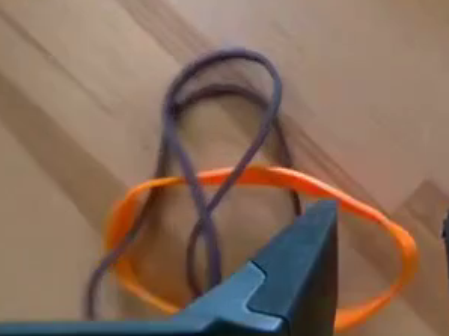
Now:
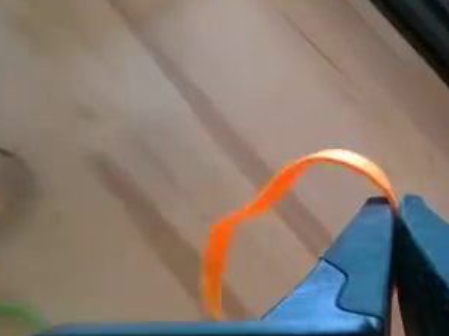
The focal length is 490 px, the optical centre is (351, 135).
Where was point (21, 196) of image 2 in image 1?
out of view
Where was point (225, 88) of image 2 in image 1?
out of view
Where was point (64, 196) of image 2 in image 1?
out of view
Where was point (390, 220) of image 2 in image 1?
on the gripper
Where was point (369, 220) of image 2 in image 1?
on the gripper
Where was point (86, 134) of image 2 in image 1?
out of view
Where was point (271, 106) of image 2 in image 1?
out of view
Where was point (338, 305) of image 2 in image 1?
on the gripper
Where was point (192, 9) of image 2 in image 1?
out of view
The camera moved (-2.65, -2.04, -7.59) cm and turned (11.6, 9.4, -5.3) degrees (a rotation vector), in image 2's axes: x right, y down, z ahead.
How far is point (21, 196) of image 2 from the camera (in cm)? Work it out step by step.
In image 1: out of view, so can't triangulate
Depth: about 17.9 cm
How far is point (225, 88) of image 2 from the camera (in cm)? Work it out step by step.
In image 1: out of view, so can't triangulate
Depth: about 20.6 cm
